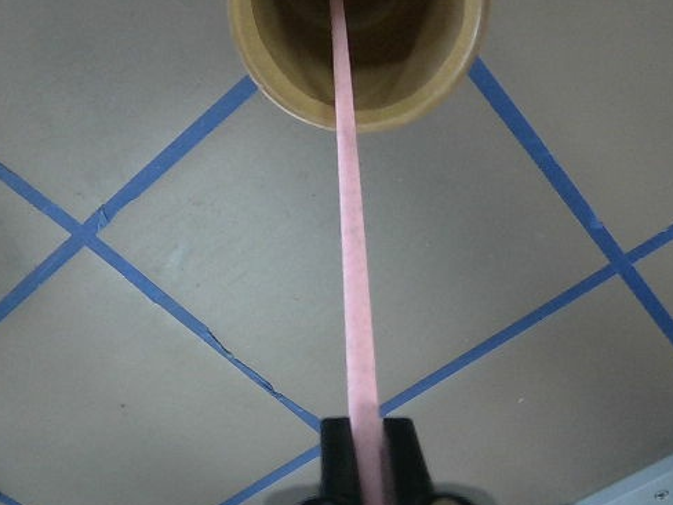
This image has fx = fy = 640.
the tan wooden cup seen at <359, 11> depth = 31 cm.
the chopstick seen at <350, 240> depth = 19 cm.
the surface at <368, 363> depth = 17 cm.
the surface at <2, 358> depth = 43 cm.
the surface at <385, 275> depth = 41 cm.
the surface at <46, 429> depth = 47 cm.
